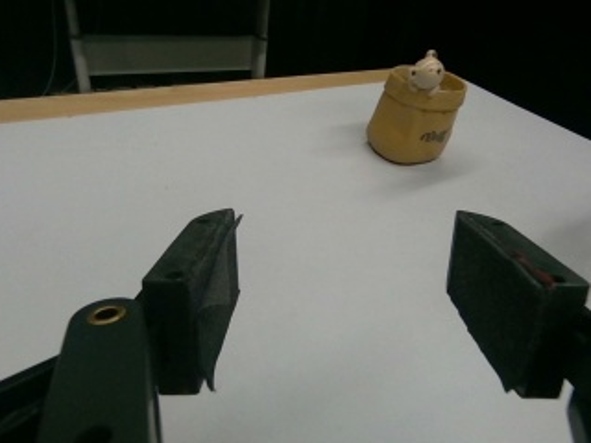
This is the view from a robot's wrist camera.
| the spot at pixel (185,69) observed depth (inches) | 66.4 |
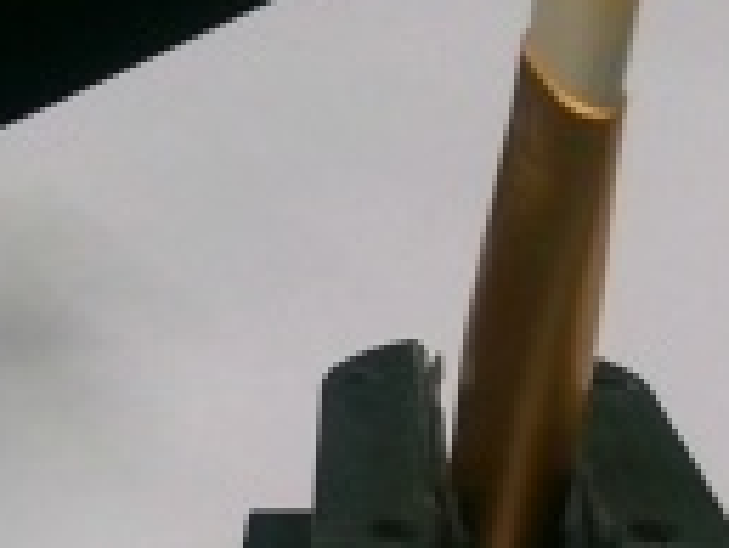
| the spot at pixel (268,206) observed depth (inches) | 17.7 |
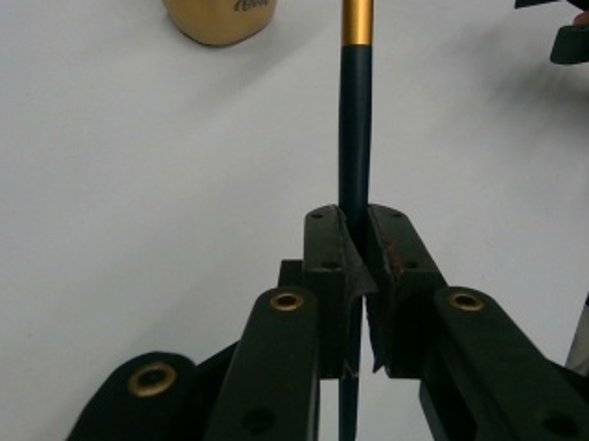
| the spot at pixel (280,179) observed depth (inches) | 9.9 |
